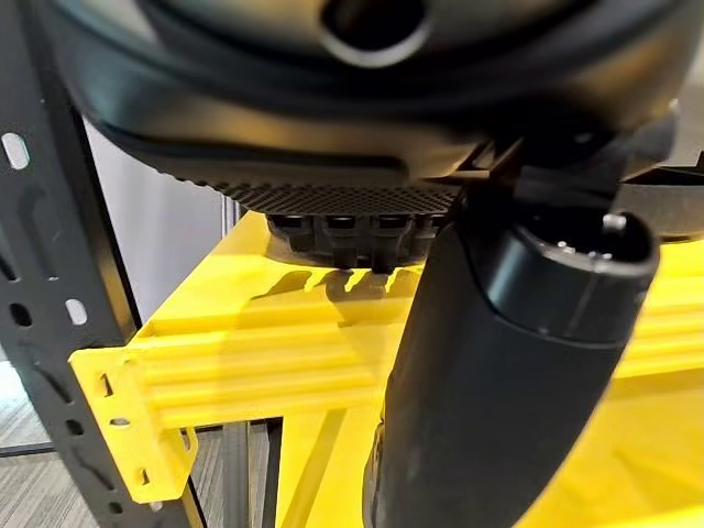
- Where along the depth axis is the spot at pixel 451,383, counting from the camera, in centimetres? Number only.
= 6.6
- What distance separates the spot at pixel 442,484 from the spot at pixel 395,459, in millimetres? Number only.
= 12
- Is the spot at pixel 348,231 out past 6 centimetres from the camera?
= yes
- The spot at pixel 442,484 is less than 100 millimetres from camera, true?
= yes
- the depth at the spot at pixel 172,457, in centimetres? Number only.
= 19.4
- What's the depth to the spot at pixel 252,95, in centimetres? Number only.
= 4.5
